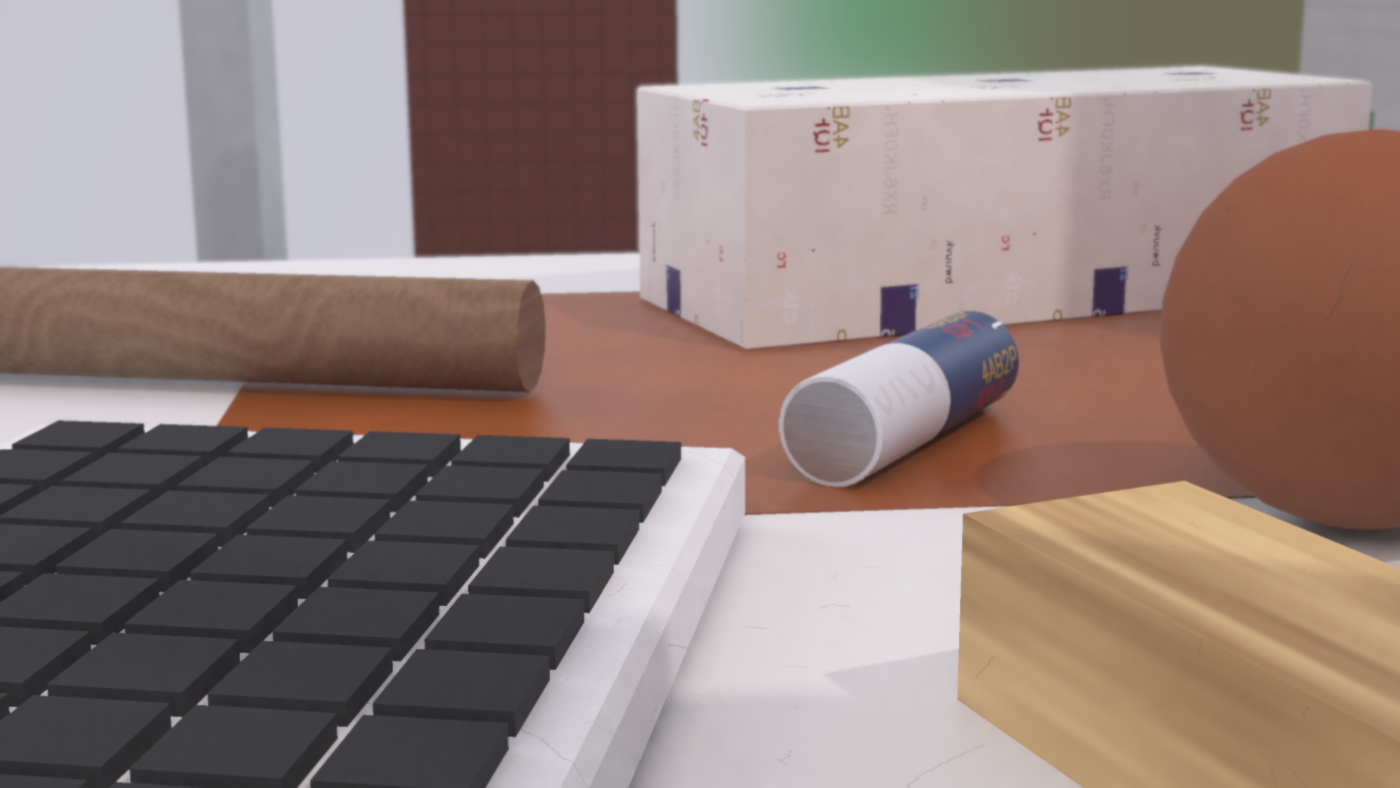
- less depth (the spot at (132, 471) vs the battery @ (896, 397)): the spot at (132, 471)
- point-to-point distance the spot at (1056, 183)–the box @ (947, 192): 0.03m
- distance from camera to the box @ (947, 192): 0.46m
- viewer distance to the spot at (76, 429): 0.31m
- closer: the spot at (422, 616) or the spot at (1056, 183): the spot at (422, 616)
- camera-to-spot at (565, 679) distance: 0.21m
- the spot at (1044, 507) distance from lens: 0.24m
